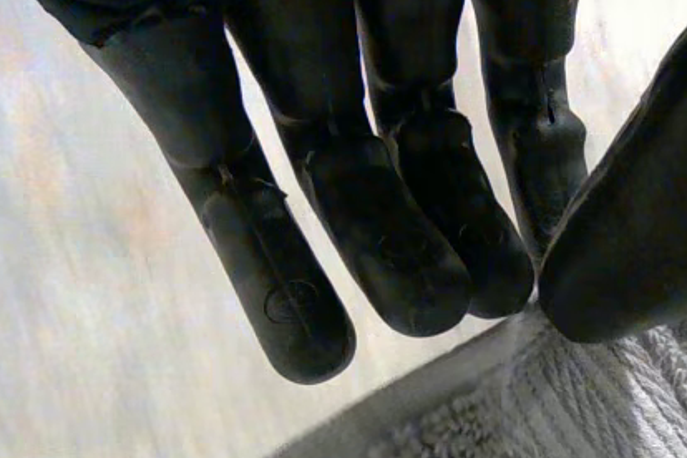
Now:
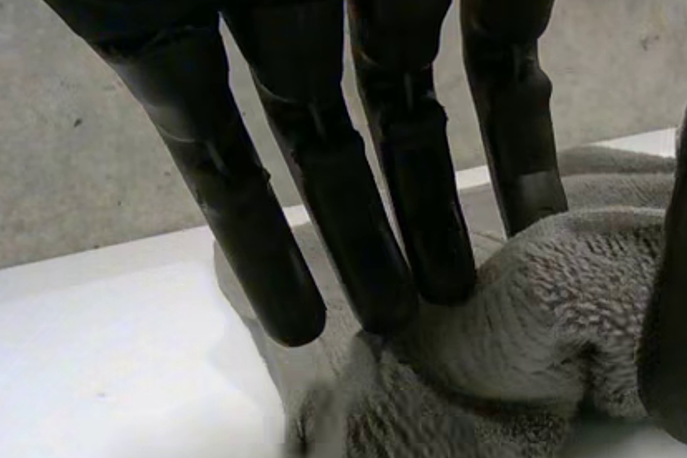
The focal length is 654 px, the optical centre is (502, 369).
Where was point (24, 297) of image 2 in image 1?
out of view
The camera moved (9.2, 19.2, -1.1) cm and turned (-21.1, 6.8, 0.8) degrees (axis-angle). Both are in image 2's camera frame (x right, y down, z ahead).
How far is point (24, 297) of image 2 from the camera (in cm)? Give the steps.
Match in image 1: out of view, so can't triangulate
Estimated depth ≈ 44.9 cm
